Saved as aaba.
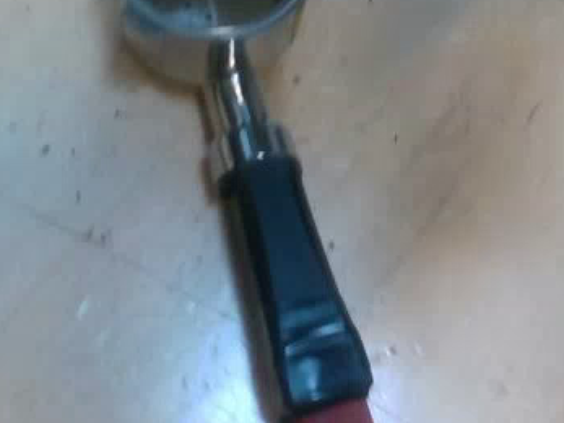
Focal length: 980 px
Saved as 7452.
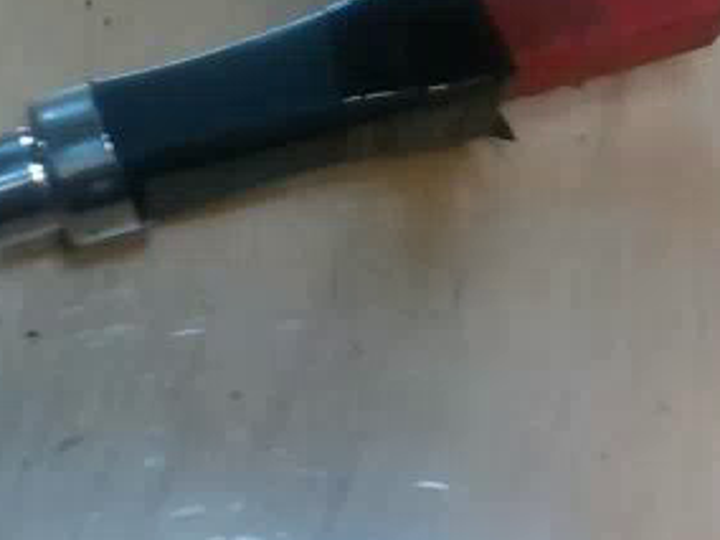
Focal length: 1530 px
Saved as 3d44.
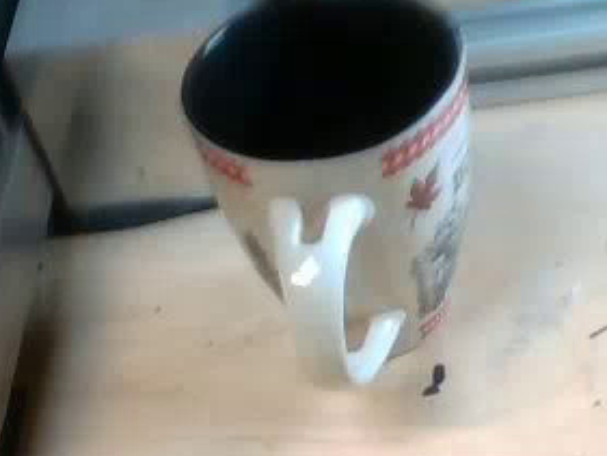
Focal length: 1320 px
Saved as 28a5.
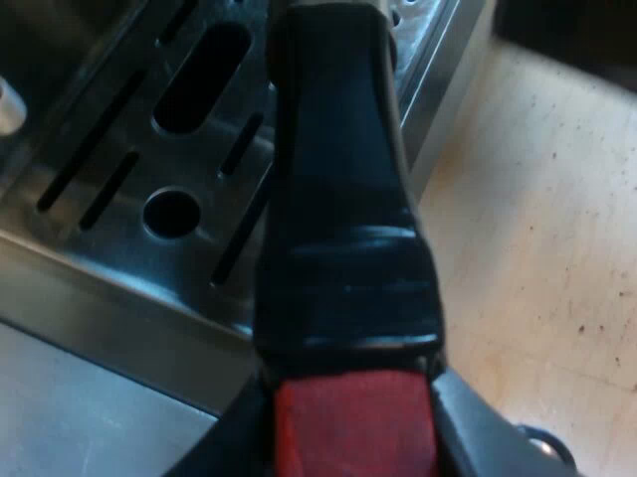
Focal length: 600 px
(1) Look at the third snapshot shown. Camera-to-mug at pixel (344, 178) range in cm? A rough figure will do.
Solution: It's about 36 centimetres away.
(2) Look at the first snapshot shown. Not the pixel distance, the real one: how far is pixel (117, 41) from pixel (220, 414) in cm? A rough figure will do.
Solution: That's roughly 12 centimetres.
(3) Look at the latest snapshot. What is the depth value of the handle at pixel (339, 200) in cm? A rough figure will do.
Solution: Somewhere near 9 centimetres.
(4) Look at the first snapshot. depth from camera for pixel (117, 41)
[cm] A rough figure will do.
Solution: 31 centimetres.
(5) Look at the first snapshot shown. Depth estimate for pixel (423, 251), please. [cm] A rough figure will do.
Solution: Around 31 centimetres.
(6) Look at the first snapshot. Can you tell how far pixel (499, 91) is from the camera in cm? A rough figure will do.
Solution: Roughly 33 centimetres.
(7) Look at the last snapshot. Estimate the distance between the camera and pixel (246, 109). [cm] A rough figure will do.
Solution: Close to 22 centimetres.
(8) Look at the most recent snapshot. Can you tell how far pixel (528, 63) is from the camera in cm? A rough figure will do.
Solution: It's about 31 centimetres away.
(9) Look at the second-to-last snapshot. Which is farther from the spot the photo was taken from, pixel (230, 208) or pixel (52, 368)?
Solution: Pixel (52, 368) is further away.
